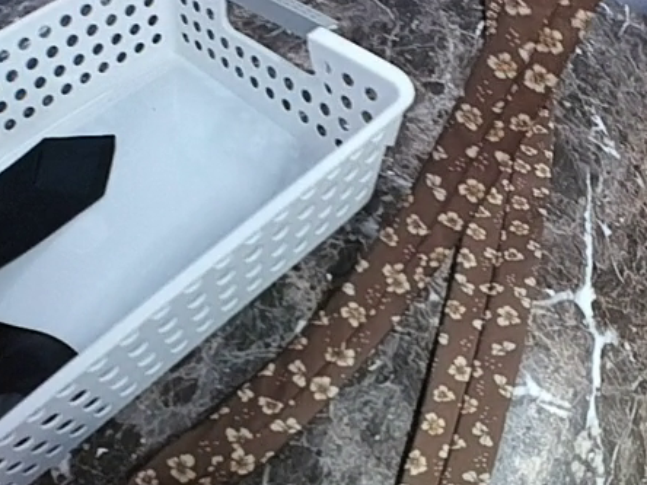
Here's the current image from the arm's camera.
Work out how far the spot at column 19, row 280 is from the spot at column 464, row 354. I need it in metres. roughly 0.239m
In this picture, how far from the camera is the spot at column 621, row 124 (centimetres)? roughly 34.2cm
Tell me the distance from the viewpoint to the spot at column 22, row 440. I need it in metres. roughly 0.154m
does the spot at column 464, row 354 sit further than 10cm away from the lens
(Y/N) Y
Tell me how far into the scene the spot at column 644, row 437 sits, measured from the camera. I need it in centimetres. roughly 21.9cm
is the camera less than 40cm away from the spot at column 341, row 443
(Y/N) Y
